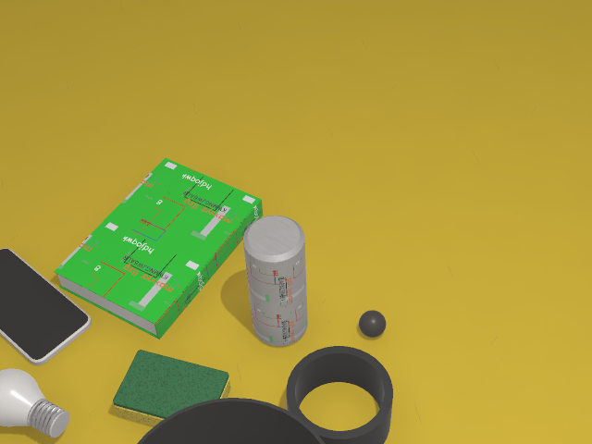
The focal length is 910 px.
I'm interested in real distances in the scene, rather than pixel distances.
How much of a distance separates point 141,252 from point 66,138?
0.229 meters

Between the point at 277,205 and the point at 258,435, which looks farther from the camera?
the point at 277,205

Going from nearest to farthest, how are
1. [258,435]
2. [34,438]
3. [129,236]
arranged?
[258,435], [34,438], [129,236]

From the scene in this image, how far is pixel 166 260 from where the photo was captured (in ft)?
2.971

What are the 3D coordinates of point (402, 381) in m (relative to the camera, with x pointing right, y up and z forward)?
(0.098, -0.146, 0.835)

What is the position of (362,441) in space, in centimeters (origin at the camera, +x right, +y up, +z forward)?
(5.5, -18.2, 75.6)

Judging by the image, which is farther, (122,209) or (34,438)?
(122,209)

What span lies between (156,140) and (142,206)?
0.429 feet

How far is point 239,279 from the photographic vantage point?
919 millimetres

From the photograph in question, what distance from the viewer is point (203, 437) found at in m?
0.750

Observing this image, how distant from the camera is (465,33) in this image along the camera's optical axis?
1.174m

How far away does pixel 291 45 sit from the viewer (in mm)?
1168

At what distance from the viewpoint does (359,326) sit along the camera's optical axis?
2.826 ft

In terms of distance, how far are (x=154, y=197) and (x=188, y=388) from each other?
24.0 centimetres

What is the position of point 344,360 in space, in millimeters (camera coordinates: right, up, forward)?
(43, -123, 808)

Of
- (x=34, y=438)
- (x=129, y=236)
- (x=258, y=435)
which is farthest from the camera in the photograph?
(x=129, y=236)

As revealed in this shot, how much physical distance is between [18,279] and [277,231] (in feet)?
0.987

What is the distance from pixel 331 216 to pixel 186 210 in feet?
0.505

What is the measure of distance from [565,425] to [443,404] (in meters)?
0.107

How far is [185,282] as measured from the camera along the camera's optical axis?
2.908ft

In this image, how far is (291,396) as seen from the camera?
77.3 centimetres

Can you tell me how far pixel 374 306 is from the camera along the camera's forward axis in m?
0.892
